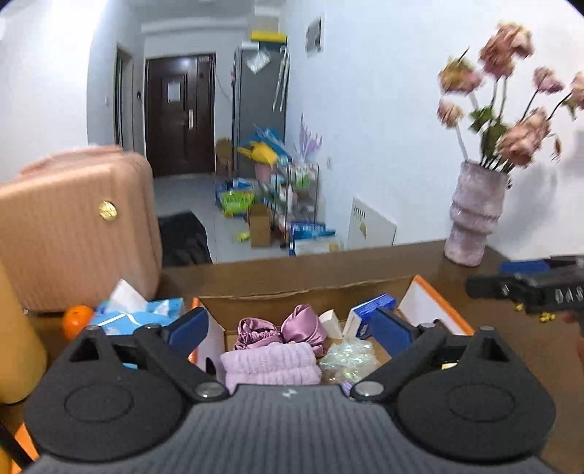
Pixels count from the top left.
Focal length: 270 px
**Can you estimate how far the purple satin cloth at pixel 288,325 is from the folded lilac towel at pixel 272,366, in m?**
Around 0.064 m.

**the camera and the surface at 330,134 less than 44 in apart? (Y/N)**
N.

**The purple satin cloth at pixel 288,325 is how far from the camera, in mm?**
Around 312 mm.

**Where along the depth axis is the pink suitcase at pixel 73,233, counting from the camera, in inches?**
Around 11.3 in.

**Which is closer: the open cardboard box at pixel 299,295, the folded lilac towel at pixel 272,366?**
The folded lilac towel.

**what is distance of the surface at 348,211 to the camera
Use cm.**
Around 162.2 cm.

